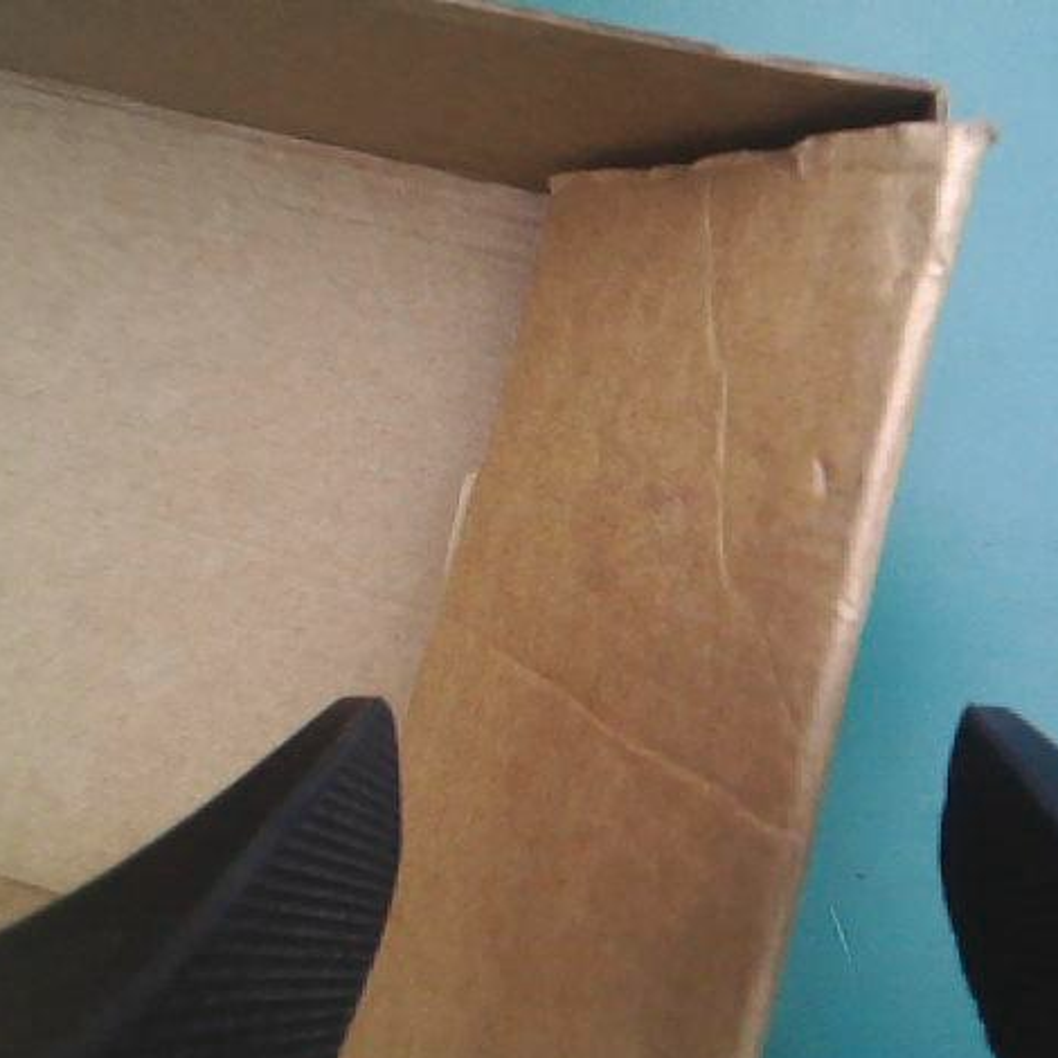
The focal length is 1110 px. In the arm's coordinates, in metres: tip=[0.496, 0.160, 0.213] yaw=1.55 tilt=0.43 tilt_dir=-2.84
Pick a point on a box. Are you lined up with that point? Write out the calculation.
Box: at (305, 264)
Going straight down, the gripper lands at: (694, 742)
Offset right in the image ≈ -0.098 m
Offset up in the image ≈ 0.086 m
Image right, in the arm's axes = (cos(yaw), sin(yaw)) = (cos(1.55), sin(1.55)) = (0.021, 1.000)
Image up, in the arm's axes = (-sin(yaw), cos(yaw)) = (-1.000, 0.021)
Move = offset right · image right + offset up · image up = -0.098 · (0.021, 1.000) + 0.086 · (-1.000, 0.021) = (-0.088, -0.096) m
New position = tip + move = (0.496, 0.160) + (-0.088, -0.096) = (0.408, 0.064) m
Distance to move = √((-0.088)² + (-0.096)²) = 0.130 m
Lined up (within 0.02 m)? 0.130 ≥ 0.02, so no
